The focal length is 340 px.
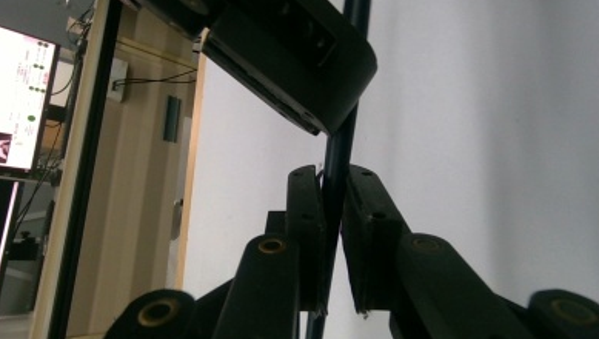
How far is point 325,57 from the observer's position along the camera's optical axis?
0.078 metres

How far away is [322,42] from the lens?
7.7 cm

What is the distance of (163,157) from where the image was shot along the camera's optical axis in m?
1.455

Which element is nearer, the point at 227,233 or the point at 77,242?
the point at 227,233

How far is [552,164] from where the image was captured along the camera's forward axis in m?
0.130

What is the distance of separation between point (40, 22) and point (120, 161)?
0.976 metres

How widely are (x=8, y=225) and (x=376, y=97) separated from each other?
1.798 metres

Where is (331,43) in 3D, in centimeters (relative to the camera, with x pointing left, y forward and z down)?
(-0.7, 7.8, -2.9)

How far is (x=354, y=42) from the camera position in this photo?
0.080m

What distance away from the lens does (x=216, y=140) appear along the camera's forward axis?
41.0 centimetres

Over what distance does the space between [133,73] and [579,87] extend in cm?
159.0

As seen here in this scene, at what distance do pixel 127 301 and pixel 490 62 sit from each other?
1.439 m

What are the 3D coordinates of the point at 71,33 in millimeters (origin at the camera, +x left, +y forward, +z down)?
(1159, 1685, -693)

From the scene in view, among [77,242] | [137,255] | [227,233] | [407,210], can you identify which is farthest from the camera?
[137,255]

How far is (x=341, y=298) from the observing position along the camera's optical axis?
0.680 ft

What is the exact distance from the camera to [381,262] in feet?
0.247

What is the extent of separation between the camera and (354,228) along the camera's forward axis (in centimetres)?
8.2

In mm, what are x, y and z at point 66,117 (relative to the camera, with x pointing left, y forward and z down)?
(1111, 1578, -246)

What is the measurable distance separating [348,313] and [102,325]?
132.9cm

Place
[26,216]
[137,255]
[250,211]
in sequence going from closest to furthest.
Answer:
[250,211], [137,255], [26,216]

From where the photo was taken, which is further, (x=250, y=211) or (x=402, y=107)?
(x=250, y=211)

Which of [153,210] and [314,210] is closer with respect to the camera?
[314,210]

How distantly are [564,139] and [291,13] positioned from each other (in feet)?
0.392
